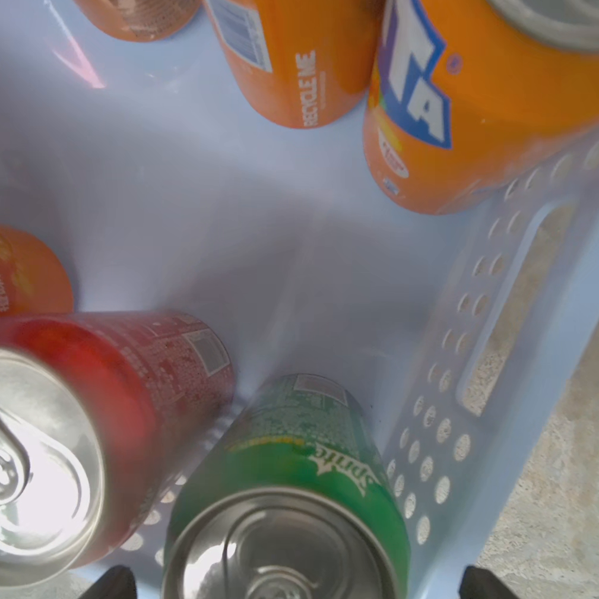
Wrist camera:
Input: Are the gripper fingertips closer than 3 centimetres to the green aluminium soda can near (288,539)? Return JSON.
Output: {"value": true}
